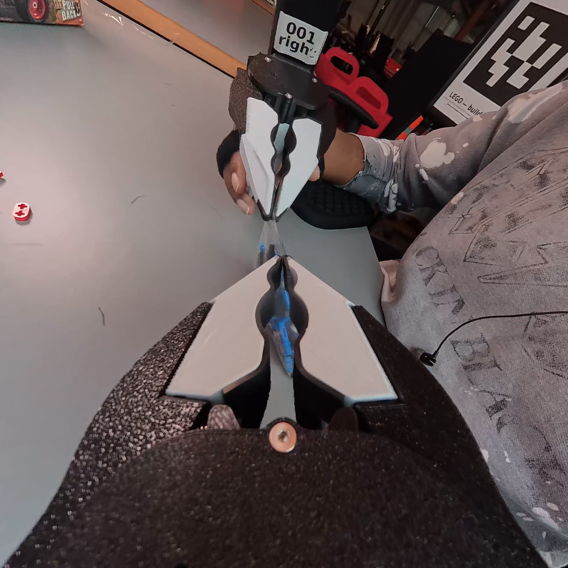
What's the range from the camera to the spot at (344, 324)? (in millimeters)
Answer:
Approx. 87mm.
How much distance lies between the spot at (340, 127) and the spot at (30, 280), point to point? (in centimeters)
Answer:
Approx. 104.4cm.
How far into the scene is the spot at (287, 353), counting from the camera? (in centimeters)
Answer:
Approx. 18.0cm.
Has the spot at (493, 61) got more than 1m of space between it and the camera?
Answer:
No.
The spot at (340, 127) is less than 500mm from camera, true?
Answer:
No.
